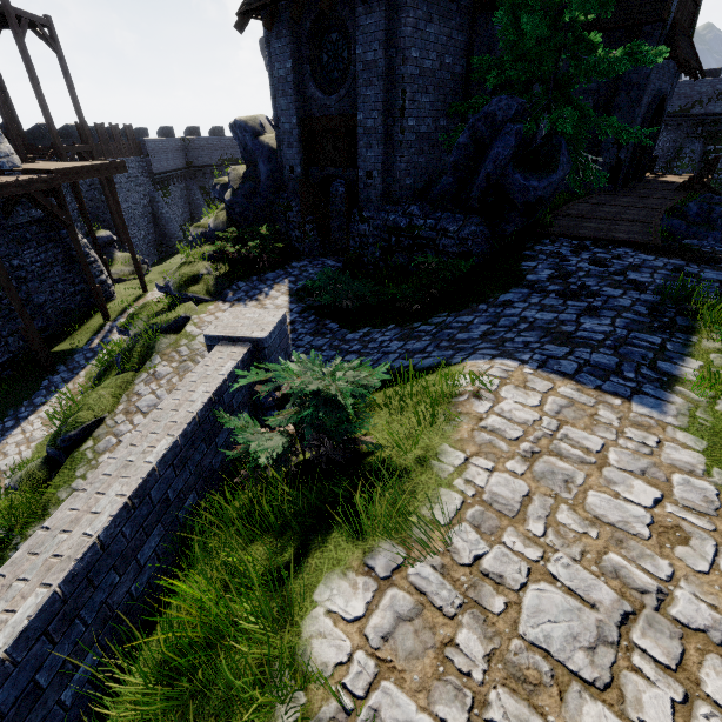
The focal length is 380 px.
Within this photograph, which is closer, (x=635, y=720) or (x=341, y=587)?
(x=635, y=720)

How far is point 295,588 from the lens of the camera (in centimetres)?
268

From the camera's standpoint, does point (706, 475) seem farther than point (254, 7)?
No

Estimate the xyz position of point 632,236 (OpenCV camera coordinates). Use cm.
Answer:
(710, -324, 995)

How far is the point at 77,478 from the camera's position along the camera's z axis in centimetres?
714

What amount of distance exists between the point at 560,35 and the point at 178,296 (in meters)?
12.7

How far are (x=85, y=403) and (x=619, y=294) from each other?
36.3 feet

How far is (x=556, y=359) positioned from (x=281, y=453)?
364 cm

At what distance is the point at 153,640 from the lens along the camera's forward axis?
8.78 feet

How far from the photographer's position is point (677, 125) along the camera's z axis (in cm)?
3529

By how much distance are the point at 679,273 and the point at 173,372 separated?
11.3 meters

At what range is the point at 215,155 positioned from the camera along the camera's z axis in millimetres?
40540

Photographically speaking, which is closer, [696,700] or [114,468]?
[696,700]

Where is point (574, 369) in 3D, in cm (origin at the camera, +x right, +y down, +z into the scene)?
(260, 11, 462)

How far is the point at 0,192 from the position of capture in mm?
11291

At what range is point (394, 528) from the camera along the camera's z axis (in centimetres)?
279

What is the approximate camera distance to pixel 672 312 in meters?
6.01

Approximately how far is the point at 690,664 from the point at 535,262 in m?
8.04

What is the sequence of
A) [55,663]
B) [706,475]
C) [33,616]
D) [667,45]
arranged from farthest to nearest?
1. [667,45]
2. [706,475]
3. [55,663]
4. [33,616]

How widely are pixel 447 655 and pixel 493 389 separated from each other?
9.01ft

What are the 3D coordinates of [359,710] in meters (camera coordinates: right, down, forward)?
(-0.01, 1.81, 1.94)

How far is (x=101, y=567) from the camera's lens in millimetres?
2905

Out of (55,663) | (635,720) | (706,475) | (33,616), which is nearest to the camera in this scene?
(635,720)
